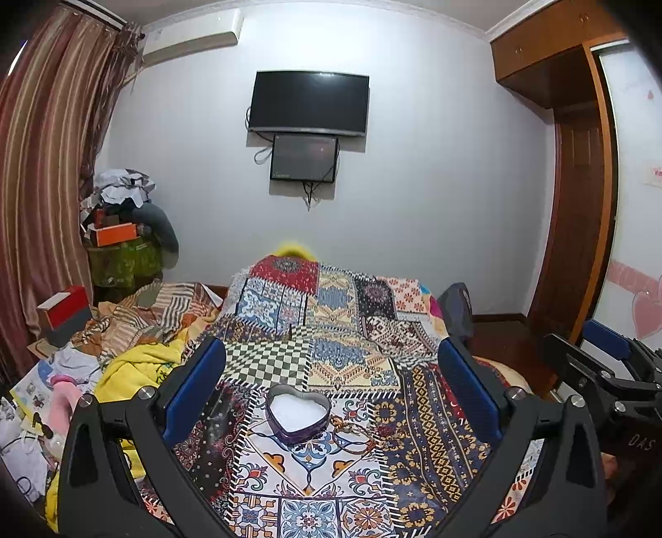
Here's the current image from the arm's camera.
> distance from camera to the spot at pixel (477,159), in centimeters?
150.8 centimeters
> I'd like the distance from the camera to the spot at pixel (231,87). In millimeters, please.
1315 millimeters
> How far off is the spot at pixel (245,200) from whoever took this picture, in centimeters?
155.3 centimeters
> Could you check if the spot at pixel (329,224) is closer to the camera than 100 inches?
Yes
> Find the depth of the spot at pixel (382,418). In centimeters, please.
37.0 centimeters
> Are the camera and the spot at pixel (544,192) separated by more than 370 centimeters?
No
